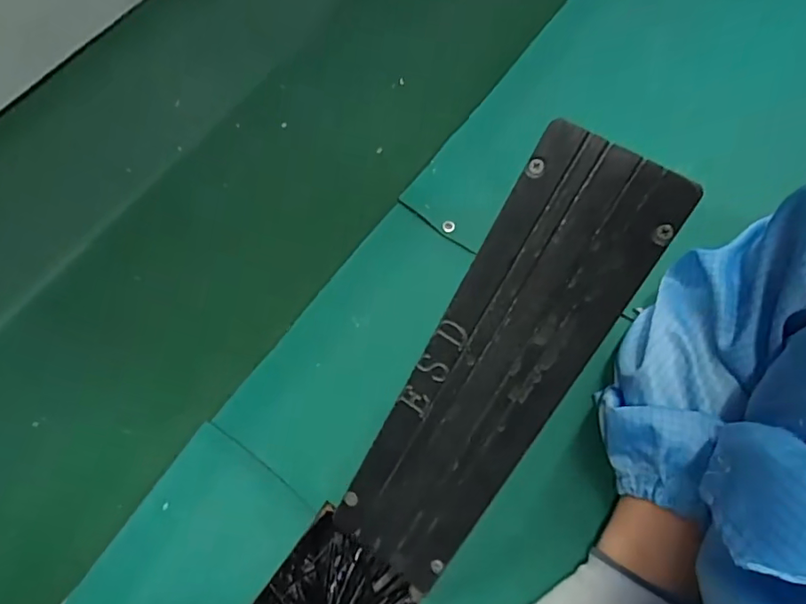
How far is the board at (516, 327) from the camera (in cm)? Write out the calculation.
Edges: (632, 151), (367, 544)
Actual size ≈ 26.1 cm
Size in the image = √((632 - 367)² + (544 - 151)²) = 474 px
Focal length ≈ 530 px
Distance from the camera = focal length · actual size / size in the image = 530 · 26.1 / 474 = 29.2 cm
